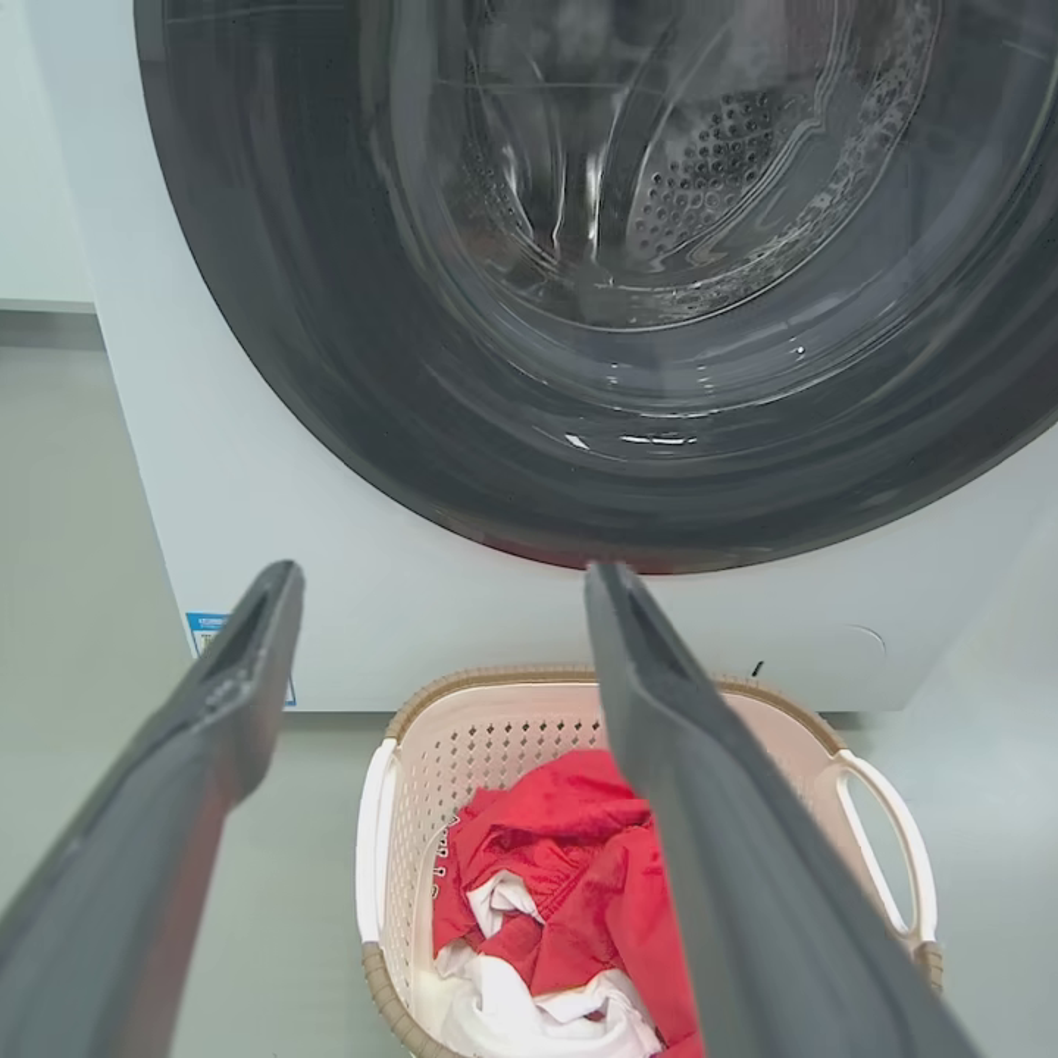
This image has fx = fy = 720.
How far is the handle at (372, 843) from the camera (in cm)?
39.4
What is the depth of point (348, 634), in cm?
52.1
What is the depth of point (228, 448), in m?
0.42
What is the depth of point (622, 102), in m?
0.34
